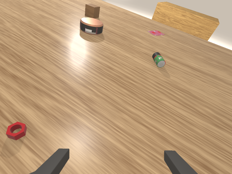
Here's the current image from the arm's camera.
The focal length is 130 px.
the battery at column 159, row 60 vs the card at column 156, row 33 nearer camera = The battery.
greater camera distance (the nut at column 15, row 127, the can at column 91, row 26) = The can.
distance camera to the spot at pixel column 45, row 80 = 26.5 cm.
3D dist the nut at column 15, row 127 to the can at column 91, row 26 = 38.9 cm.
